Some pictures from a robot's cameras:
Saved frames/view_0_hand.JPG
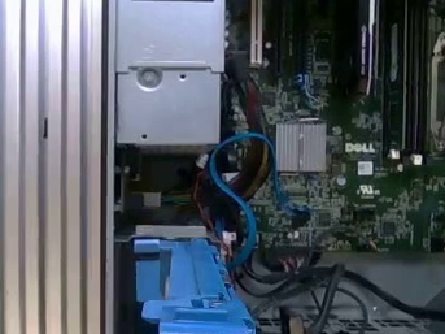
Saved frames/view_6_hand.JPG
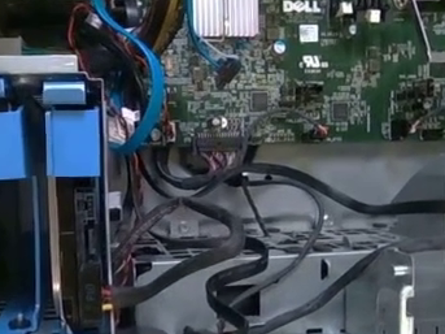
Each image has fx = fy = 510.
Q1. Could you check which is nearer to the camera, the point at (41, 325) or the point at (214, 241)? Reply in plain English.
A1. The point at (41, 325) is in front.

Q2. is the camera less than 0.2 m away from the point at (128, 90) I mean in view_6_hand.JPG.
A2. No.

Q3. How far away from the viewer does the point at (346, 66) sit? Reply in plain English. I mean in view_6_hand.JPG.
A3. The depth is 0.372 m.

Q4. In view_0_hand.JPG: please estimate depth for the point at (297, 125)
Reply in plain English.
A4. 0.459 m from the camera.

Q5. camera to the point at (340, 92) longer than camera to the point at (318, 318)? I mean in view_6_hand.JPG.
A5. Yes.

